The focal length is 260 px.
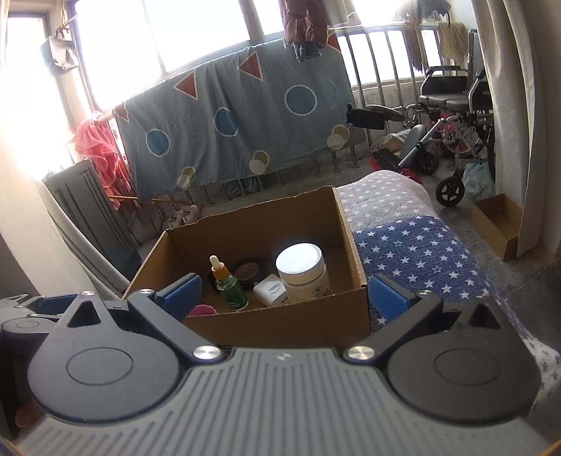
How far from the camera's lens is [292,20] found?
3.559 feet

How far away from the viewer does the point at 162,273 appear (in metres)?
0.414

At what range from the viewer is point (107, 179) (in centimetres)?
190.2

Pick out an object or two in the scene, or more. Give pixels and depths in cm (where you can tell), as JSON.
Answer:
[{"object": "wheelchair", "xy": [452, 116]}, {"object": "pale curtain", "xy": [515, 116]}, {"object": "small open carton", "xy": [497, 224]}, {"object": "blue-grey sheet", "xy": [242, 122], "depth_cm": 180.7}]

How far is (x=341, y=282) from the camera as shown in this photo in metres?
0.390

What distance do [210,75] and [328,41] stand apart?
861 millimetres

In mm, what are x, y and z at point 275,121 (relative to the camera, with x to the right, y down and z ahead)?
(-63, -663, 1809)

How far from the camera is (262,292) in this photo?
378 millimetres

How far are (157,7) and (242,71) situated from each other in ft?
3.533

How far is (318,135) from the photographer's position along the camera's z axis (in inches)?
73.45

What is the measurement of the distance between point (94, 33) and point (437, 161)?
10.173 ft

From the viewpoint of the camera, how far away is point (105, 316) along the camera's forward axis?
62 mm

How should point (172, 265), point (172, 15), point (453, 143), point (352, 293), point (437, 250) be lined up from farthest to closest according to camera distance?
point (172, 15) > point (453, 143) > point (172, 265) > point (437, 250) > point (352, 293)

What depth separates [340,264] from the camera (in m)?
0.425

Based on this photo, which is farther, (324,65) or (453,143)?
(324,65)

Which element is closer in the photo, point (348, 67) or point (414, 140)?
point (414, 140)

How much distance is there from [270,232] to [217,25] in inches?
77.21

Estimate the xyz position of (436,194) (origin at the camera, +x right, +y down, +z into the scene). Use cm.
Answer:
(80.9, -10.8, 123.0)
